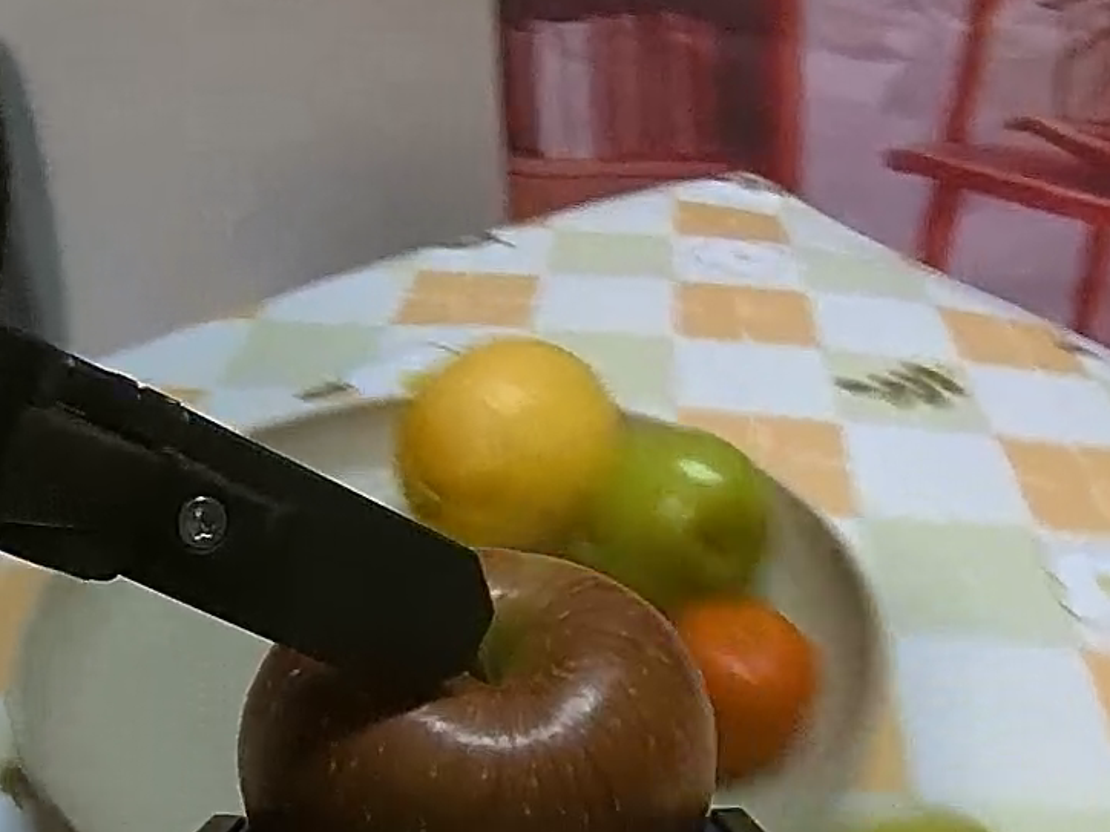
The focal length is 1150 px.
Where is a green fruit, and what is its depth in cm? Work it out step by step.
Position in the image: (679, 512)
Endpoints: (601, 480), (762, 559)
Span in the image = √((762 - 601)² + (559 - 480)²) = 179 px
Physical span ≈ 4.3 cm
Depth = focal length · physical span / span in the image = 1150 · 4.3 / 179 = 27.6 cm
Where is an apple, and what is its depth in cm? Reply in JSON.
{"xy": [517, 817], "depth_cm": 12.1}
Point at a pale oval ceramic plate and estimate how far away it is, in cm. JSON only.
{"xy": [126, 685], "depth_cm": 26.6}
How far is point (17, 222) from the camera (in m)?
1.239
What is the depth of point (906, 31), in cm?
67.1
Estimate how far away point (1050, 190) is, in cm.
71.5
